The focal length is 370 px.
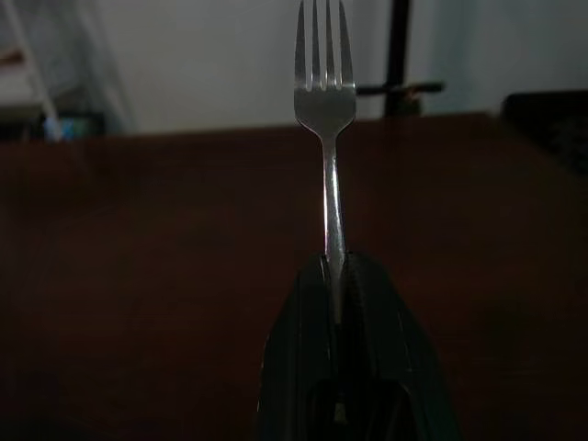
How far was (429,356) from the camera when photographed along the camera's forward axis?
0.069 metres

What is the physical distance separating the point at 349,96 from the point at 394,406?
10.5cm

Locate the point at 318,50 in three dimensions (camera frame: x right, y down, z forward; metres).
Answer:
(0.009, -0.064, 0.145)

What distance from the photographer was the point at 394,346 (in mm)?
70

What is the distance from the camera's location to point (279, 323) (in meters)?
0.077

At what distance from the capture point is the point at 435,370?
0.219 ft

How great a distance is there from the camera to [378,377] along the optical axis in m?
0.065

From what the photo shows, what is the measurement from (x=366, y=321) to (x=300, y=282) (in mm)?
18

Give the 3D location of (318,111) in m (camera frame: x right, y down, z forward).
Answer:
(0.008, -0.037, 0.132)

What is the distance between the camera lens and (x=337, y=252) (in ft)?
0.338

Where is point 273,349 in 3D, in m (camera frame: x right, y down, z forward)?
(-0.004, 0.026, 0.072)

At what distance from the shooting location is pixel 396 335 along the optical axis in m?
0.072

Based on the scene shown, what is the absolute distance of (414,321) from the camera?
0.076m

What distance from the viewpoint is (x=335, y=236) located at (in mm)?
107
